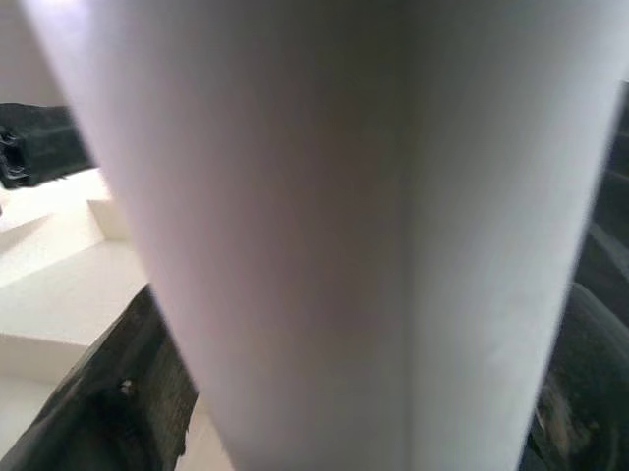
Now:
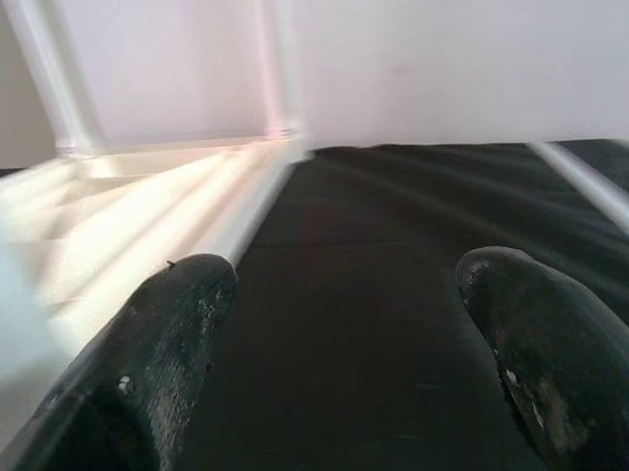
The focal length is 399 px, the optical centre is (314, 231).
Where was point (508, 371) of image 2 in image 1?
on the gripper
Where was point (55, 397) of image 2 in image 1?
on the gripper
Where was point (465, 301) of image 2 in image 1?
on the gripper
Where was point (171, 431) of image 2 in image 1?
on the gripper
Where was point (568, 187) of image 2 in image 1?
out of view
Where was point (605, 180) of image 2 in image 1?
out of view
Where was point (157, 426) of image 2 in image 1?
on the gripper
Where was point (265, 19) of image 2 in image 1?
out of view
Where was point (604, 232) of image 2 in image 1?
out of view
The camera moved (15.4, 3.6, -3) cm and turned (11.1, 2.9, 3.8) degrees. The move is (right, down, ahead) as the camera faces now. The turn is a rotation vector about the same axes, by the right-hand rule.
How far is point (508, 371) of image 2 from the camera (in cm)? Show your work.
In image 1: it moves with the camera, so can't triangulate
Depth by eye ≈ 7.6 cm
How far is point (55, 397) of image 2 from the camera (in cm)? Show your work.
In image 1: it moves with the camera, so can't triangulate
Depth by eye ≈ 5.6 cm
